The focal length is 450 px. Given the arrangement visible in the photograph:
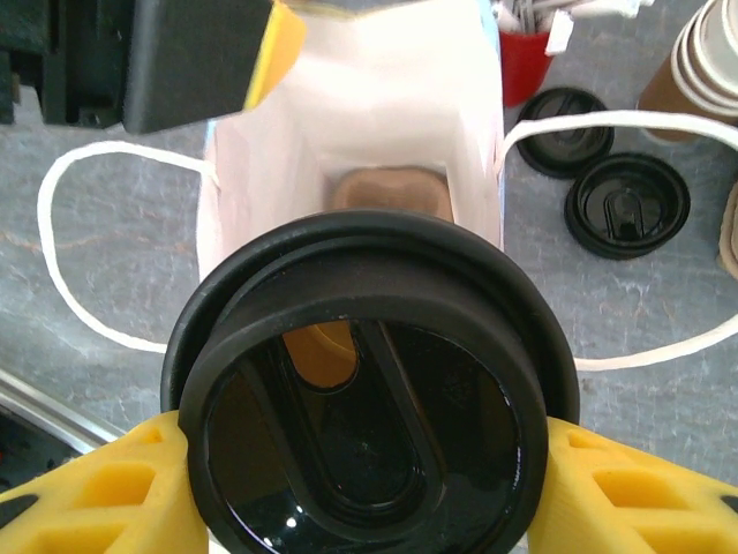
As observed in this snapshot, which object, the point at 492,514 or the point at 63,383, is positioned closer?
the point at 492,514

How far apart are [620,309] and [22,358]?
591mm

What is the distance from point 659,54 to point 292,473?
1.690ft

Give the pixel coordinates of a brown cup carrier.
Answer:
(386,191)

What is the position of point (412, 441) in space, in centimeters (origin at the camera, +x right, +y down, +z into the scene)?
(0.7, 3.2, 8.5)

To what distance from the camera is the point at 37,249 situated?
0.47 metres

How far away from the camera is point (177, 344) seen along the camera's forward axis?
0.313 ft

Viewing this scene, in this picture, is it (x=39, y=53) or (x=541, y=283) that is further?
(x=541, y=283)

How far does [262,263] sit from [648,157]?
1.295 ft

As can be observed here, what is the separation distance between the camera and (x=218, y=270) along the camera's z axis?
93 millimetres

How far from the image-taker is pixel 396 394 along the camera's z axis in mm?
82

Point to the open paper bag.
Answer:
(358, 127)

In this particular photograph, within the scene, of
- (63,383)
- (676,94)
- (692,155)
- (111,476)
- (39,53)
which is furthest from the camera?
(63,383)

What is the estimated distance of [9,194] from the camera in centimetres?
48.2

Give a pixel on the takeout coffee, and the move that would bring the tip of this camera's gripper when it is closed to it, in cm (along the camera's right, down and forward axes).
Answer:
[369,404], offset (-0.1, -1.0, -0.8)

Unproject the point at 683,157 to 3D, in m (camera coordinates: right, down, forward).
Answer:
(0.289, -0.108, 0.417)

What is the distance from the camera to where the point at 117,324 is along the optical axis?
453 mm

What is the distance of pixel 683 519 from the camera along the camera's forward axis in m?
0.06

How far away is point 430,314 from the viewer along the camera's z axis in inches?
2.86

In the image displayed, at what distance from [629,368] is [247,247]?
412 mm
